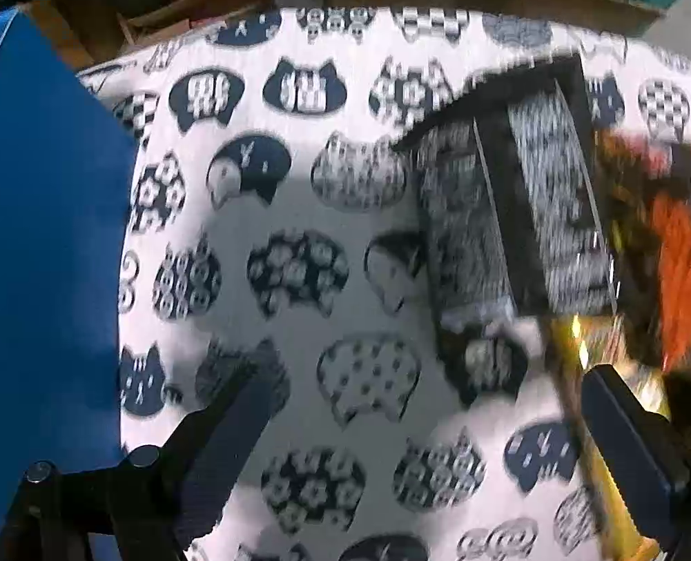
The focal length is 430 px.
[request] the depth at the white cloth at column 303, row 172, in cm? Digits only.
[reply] 17.9
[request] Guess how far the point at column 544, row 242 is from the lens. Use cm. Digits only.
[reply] 13.1
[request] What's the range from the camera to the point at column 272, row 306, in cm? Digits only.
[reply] 17.0
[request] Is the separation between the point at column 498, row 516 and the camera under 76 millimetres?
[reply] No.
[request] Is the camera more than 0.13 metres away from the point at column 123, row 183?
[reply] Yes.
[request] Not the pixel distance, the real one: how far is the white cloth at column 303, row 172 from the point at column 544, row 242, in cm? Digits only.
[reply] 10.4
